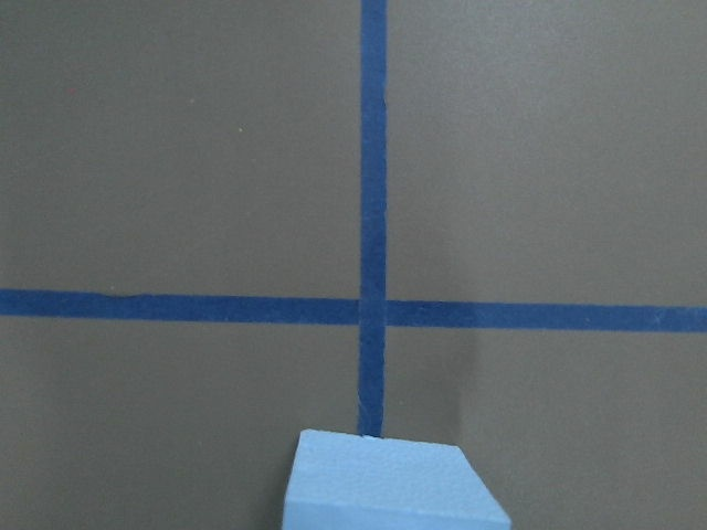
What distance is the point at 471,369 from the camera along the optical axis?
0.195 metres

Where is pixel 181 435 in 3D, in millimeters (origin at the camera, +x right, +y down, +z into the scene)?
(-65, 65, 193)

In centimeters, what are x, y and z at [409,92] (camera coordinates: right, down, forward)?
(2.1, -6.6, 19.7)

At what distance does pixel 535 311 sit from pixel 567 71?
0.094 metres

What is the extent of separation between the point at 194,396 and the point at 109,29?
14.4 centimetres

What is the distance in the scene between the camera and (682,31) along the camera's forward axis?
199 mm

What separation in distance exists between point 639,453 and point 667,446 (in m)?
0.012

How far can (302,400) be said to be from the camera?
19.4 centimetres

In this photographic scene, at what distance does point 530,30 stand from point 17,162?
0.668 ft

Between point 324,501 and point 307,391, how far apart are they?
0.064m

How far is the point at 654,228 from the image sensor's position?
0.647 ft

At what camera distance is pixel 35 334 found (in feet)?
0.631

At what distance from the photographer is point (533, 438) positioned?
195 mm

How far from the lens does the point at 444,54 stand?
197 millimetres

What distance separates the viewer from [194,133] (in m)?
0.195

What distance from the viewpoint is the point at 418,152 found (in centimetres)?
19.6

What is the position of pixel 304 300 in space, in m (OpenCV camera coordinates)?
(-0.019, 0.014, 0.194)

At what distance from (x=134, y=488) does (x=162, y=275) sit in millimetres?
81
